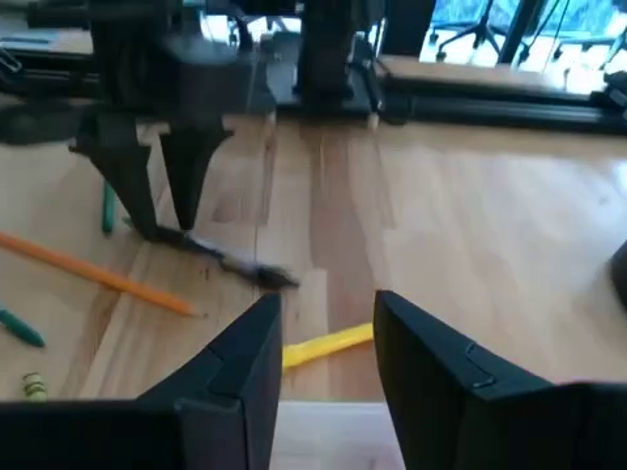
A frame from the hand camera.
[request] What's the depth to the spot at (486,329) in inches?
[reply] Around 10.6 inches
[request] What's the depth to the spot at (79,334) in inches?
[reply] Around 9.2 inches
[request] What's the depth to the spot at (517,270) in inches?
[reply] Around 12.2 inches
[request] What's the depth to the spot at (107,303) in inches?
[reply] Around 9.9 inches
[request] What's the depth to the spot at (514,227) in inches?
[reply] Around 13.6 inches
[request] What's the depth to the spot at (154,264) in inches?
[reply] Around 10.9 inches
[request] distance camera the spot at (203,157)
[inches]
[reply] Around 11.5 inches
[request] need distance the spot at (107,303) to the spot at (514,227)
[inches]
[reply] Around 11.9 inches
